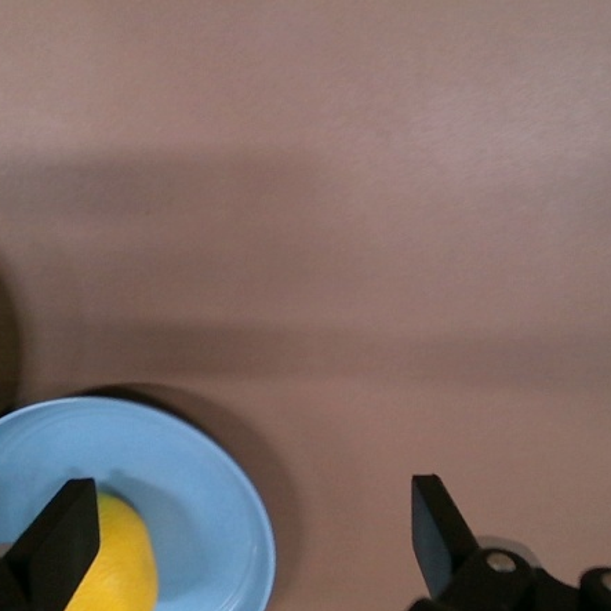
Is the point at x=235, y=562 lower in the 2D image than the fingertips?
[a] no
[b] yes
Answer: b
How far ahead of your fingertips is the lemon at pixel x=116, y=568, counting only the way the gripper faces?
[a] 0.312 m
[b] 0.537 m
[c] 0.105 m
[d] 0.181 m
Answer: c
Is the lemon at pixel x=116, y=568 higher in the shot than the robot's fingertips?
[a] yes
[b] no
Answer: b
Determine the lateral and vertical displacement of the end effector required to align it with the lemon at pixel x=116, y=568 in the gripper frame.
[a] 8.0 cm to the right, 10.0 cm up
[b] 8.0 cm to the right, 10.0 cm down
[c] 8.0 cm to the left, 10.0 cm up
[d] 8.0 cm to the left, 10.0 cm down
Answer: d
